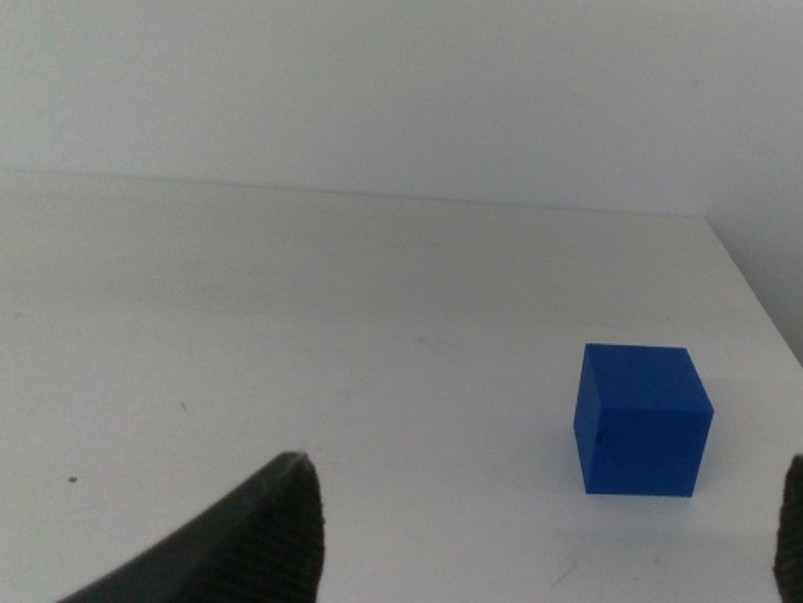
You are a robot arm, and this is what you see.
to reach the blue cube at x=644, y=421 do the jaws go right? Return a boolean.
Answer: True
